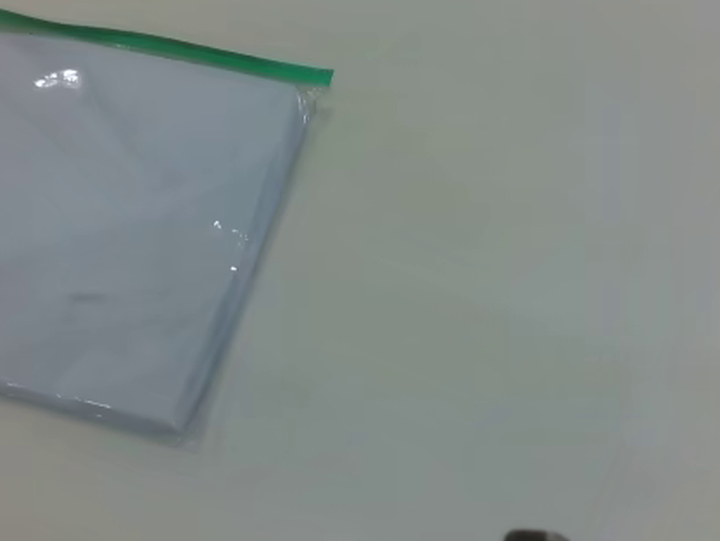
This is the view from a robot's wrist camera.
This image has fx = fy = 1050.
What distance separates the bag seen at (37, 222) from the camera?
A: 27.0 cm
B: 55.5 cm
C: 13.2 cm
B
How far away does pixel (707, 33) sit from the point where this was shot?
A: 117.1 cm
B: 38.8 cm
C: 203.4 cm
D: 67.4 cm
D
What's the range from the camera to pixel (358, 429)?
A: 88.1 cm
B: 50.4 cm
B
